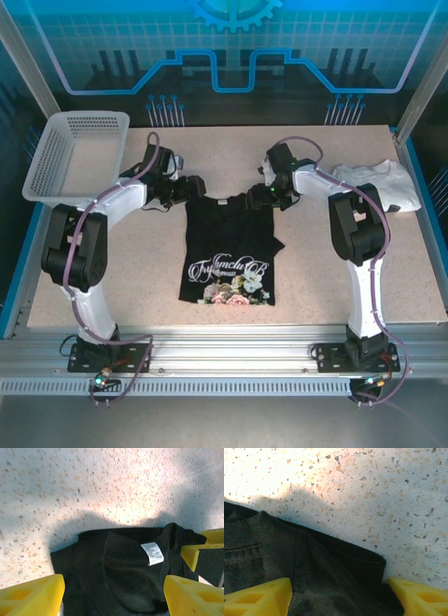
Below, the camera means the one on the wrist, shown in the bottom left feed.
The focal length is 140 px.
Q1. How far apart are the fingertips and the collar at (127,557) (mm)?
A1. 63 millimeters

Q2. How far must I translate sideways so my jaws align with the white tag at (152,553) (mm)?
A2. right: 47 millimeters

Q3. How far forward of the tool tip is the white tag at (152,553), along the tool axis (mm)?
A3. 70 millimeters

